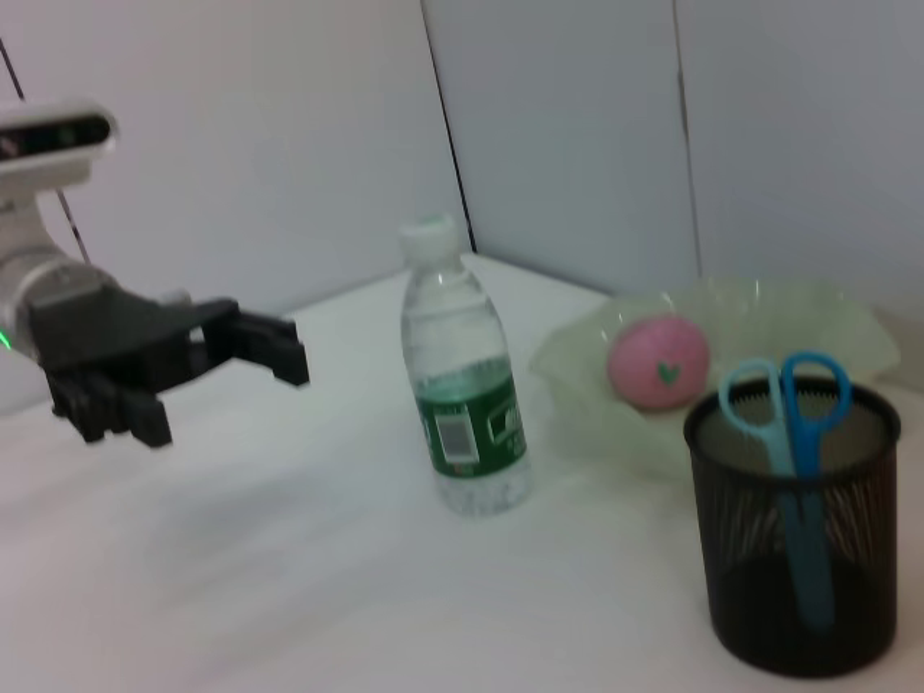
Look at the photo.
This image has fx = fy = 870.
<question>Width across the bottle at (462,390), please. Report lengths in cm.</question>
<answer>Around 5.8 cm across.</answer>
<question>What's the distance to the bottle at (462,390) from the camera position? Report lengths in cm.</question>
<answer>The depth is 48.8 cm.</answer>
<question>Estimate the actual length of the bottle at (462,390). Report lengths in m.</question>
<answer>close to 0.178 m</answer>
